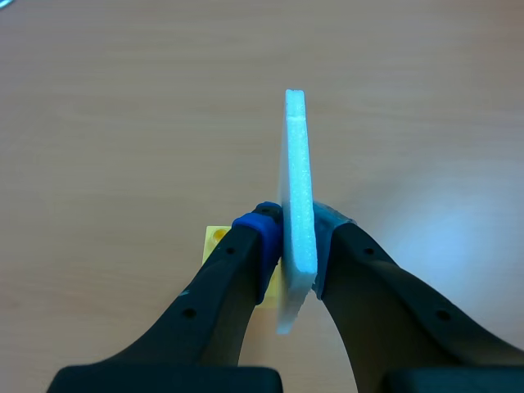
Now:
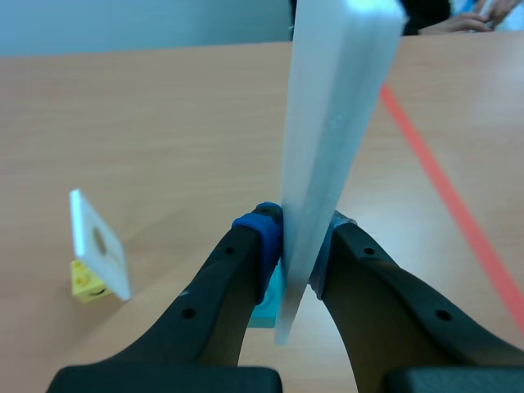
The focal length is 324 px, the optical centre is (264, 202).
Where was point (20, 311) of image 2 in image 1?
hidden
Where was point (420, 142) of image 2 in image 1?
out of view
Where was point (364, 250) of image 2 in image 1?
on the gripper
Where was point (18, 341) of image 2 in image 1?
out of view
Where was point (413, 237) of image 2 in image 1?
out of view
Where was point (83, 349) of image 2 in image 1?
out of view
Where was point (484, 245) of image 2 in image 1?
out of view
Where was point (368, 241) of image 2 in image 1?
on the gripper
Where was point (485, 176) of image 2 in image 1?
out of view
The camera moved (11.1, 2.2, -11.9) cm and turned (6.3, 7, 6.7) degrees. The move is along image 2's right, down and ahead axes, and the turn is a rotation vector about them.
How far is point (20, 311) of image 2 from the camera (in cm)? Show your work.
Same point in image 1: hidden, so can't triangulate
Depth by eye ≈ 25.5 cm
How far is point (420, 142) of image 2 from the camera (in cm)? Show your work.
Same point in image 1: out of view, so can't triangulate
Depth by eye ≈ 37.3 cm
